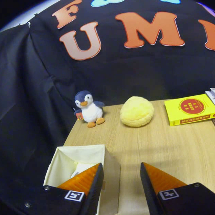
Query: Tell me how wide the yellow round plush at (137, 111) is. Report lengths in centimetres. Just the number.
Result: 15.5
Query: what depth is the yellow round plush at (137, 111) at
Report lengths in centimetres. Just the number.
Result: 49.5
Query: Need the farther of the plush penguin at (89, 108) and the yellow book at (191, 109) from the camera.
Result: plush penguin
